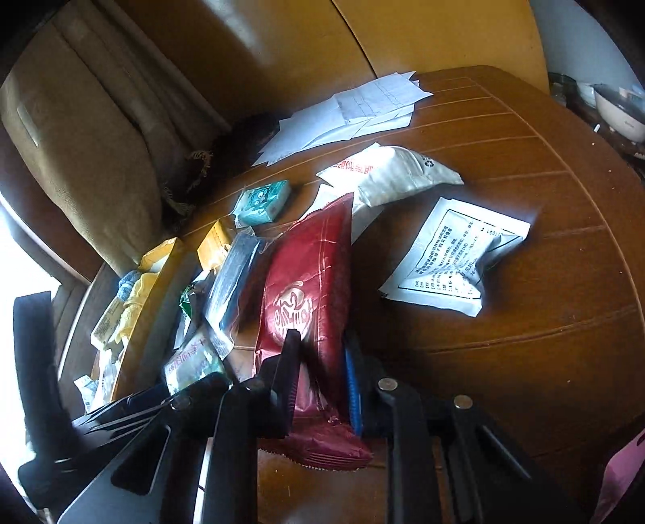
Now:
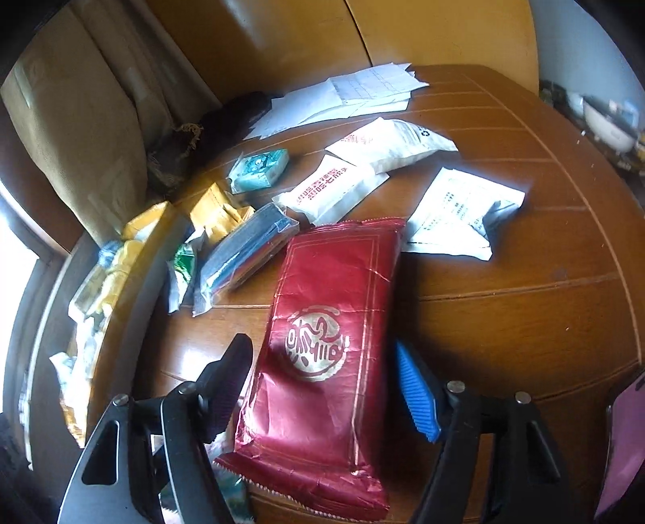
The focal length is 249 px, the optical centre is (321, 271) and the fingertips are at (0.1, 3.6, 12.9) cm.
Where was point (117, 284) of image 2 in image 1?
[133, 317]
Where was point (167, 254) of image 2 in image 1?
[177, 290]
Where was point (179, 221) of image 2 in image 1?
[188, 257]
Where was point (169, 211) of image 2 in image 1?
[178, 248]
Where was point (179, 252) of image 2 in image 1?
[183, 295]
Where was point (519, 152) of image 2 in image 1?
[529, 167]
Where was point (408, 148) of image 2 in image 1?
[410, 180]
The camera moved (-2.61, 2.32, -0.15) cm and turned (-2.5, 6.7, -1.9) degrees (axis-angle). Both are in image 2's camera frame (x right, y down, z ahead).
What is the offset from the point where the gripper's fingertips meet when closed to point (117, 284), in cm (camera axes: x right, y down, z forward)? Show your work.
In image 1: (133, 317)
Lens distortion: significant, but it mostly cancels in the depth
Without the rotation = (133, 317) rotated by (2.5, -6.7, 1.9) degrees = (83, 303)
Parallax in x = 83 - 117 = -34 px
Pixels from centre = 83 - 321 = -238 px
Depth = (focal length · move right - pixels from centre · move ahead) / parallax = (249 · (-2.61) - (-238) · (-0.15)) / (-34) = (-649.89 - 35.7) / (-34) = -685.59 / (-34) = 20.2 cm
Right of the camera ≈ -22.1 cm
Down from the camera ≈ 1.4 cm
Offset = (right, down, depth) - fingertips = (-22.1, 1.4, 20.2) - (0.1, 3.6, 12.9) = (-22.2, -2.2, 7.3) cm
Is that point where the fingertips would close? no
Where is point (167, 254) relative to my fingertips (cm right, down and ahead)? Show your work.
In image 1: (177, 290)
Lens distortion: too large to triangulate
Depth by eye ≈ 24.0 cm
Right of the camera ≈ -17.3 cm
Down from the camera ≈ -2.0 cm
Offset = (right, down, depth) - fingertips = (-17.3, -2.0, 24.0) - (0.1, 3.6, 12.9) = (-17.4, -5.6, 11.1) cm
Is that point where the fingertips would close? no
